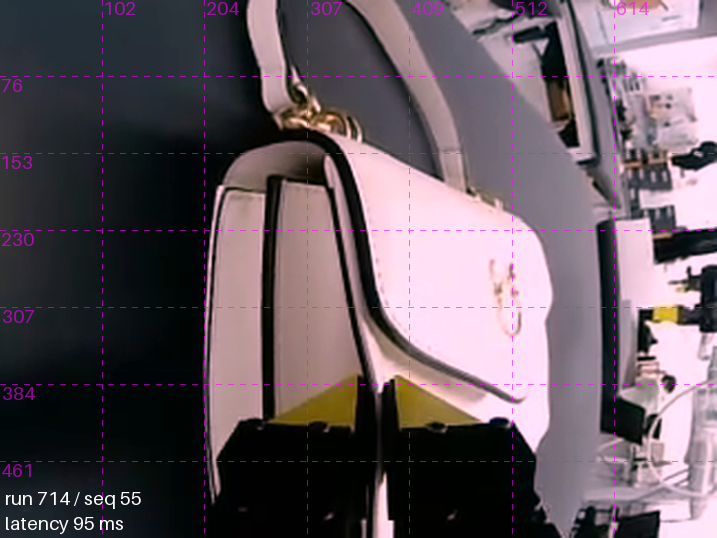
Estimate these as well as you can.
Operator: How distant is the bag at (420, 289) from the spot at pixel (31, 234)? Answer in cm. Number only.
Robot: 10.7
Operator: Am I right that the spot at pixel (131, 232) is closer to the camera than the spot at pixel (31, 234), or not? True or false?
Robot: False.
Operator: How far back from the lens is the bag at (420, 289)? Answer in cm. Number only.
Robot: 12.9
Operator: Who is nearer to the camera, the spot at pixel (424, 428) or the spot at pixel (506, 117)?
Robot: spot at pixel (424, 428)
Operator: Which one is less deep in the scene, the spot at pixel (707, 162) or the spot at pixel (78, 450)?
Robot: spot at pixel (78, 450)
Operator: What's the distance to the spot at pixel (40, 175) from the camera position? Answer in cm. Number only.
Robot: 10.2
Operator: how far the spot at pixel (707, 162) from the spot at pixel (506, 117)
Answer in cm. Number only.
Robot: 440.4
